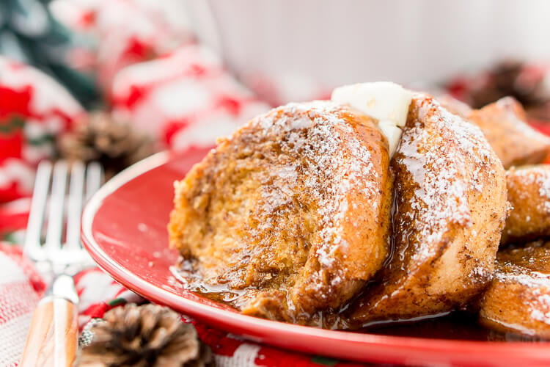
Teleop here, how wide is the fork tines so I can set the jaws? Looks like 21 millimeters.
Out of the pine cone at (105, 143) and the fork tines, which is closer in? That would be the fork tines.
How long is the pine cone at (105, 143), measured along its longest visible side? I'd put the pine cone at (105, 143) at 46 millimeters.
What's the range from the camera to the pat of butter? I'd estimate 253 millimeters.
